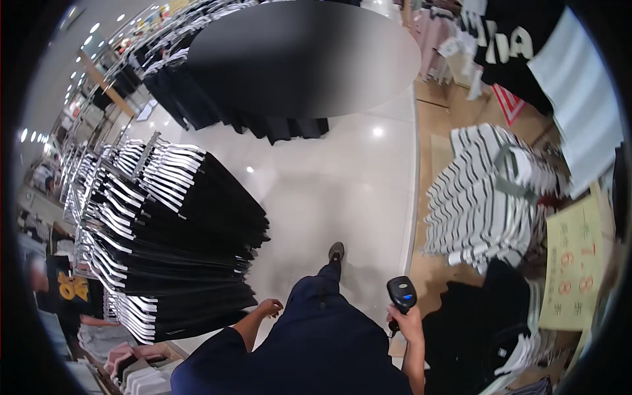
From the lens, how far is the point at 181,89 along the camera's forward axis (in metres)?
1.610

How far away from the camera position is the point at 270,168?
193.0 cm

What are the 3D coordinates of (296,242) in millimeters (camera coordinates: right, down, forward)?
(-202, 395, 1565)

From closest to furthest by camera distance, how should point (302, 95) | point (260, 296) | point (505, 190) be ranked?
point (505, 190) < point (260, 296) < point (302, 95)

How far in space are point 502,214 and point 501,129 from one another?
0.338m

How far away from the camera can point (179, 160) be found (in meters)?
0.617

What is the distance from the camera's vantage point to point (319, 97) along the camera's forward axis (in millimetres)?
1814

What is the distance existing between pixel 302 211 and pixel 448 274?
1317mm

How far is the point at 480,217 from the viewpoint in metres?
0.556

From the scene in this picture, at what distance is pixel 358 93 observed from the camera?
1.933 m

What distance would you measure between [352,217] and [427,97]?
5.231 feet

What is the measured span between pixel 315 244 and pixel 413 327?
1.185 m

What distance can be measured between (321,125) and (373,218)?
1019 millimetres

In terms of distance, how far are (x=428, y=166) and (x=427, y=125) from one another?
47.4 centimetres

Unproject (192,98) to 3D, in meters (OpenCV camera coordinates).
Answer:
(-1.464, -1.069, 1.753)

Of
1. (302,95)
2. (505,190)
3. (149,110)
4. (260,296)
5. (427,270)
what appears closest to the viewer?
(505,190)

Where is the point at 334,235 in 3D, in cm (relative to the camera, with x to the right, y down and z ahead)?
(10.2, 34.1, 158.4)

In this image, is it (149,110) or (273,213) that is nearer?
(273,213)

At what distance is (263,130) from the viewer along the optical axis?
193.0 cm

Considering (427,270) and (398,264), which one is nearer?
(427,270)

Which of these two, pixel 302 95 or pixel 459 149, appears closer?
pixel 459 149

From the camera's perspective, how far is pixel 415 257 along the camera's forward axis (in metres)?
1.308

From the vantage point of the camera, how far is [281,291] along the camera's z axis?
140.9cm
